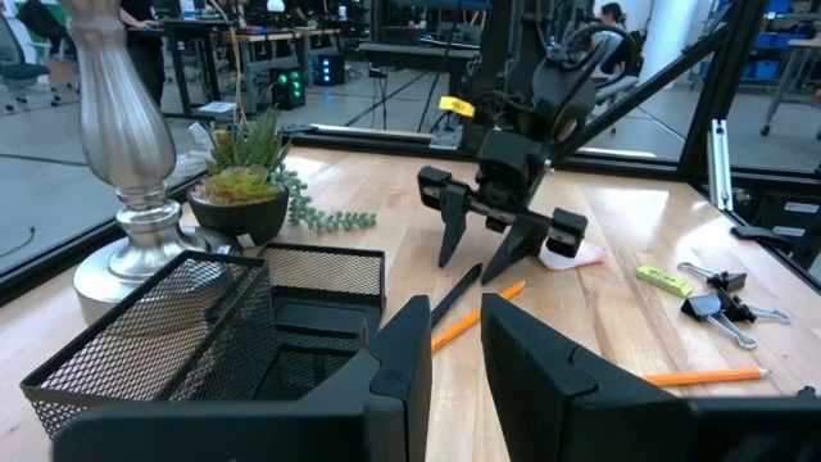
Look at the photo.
(1) Determine how far the end effector tips are from the orange pencil located at (515, 289). (Unit: centimeters) Number only.
Solution: 29.7
